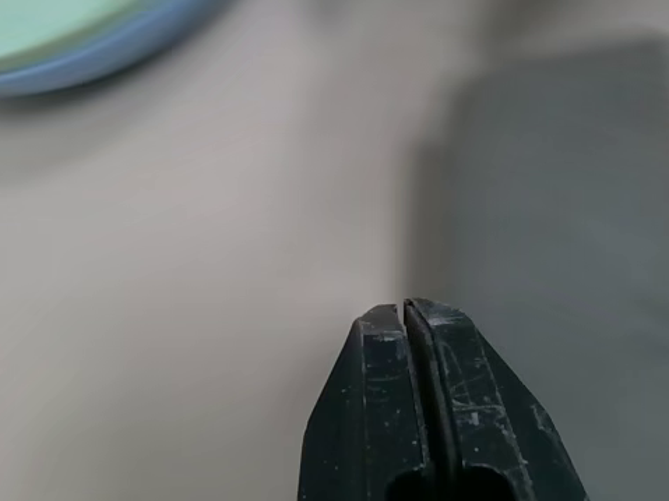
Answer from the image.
The image puts pixel (465, 360) at a depth of 2.9 inches.
In this image, the depth of pixel (138, 10) is roughly 7.4 inches.
The depth at pixel (493, 444) is 2.4 inches.
The distance from the camera to pixel (486, 397) comes out to 2.7 inches.
The straight-line distance between pixel (486, 397) and pixel (465, 360) is 0.3 inches.
The camera is separated from pixel (454, 475) by 2.4 inches.
